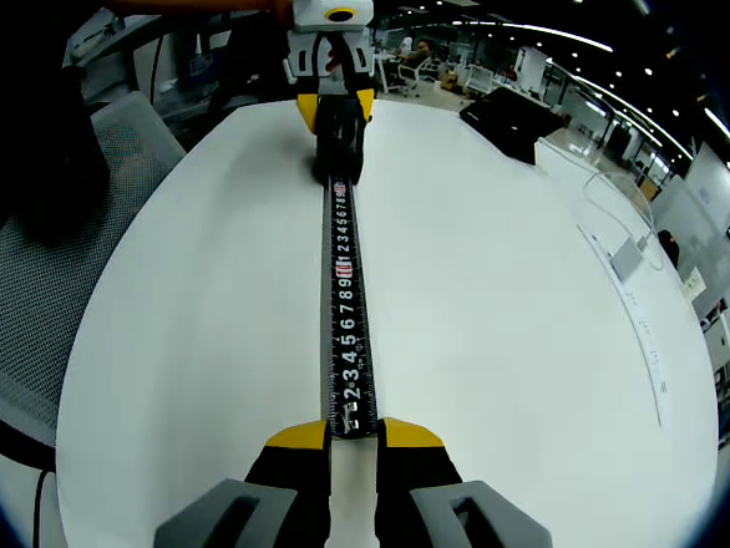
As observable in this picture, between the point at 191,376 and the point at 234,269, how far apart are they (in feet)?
0.277

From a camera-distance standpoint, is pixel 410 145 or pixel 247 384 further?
pixel 410 145

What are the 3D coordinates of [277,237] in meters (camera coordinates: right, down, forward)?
(-0.070, -0.030, 0.203)

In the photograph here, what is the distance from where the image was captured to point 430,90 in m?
3.776

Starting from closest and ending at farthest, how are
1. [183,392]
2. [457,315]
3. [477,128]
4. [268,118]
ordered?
1. [183,392]
2. [457,315]
3. [268,118]
4. [477,128]

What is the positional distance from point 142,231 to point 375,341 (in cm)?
25.6

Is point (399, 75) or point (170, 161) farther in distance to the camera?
point (399, 75)

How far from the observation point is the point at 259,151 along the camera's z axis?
309 millimetres

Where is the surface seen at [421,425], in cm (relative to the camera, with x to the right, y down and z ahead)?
(3.2, 8.3, 12.6)

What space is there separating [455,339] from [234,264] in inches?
6.54

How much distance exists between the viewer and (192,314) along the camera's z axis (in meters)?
0.151

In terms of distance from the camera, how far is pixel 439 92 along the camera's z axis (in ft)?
12.309

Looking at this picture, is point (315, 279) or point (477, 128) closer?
point (315, 279)

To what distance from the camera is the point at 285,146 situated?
0.321 meters

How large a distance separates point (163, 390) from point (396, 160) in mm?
332

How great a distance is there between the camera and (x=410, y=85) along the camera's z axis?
12.018 ft

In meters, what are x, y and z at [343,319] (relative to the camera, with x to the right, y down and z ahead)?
(-0.013, 0.026, 0.151)

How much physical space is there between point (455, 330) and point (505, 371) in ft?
0.150

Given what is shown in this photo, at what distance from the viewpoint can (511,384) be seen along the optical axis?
0.473ft

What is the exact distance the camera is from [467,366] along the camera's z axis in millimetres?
150

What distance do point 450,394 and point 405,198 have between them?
7.31 inches

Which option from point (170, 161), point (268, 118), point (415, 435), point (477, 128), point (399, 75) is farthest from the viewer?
point (399, 75)

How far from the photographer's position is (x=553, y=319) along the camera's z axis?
18.0 cm
